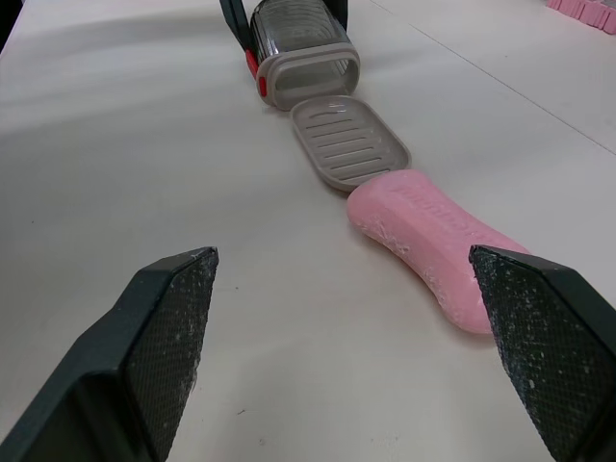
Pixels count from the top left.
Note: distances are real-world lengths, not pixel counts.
The vector from the point at [307, 243] to the point at [420, 192] has a length of 0.06 m.
The range from the camera to the point at [412, 124] is 0.24 m.
The vector from the point at [415, 320] to the point at [296, 283] has a length of 0.05 m.
The straight-line distance between the point at [412, 124] and the point at [591, 334] is 0.20 m.
The depth at the point at [420, 192] is 0.17 m.
Seen from the camera, the point at [307, 243] lies at a depth of 0.18 m.
The distance from the camera to the point at [415, 320] comes out to 0.15 m.
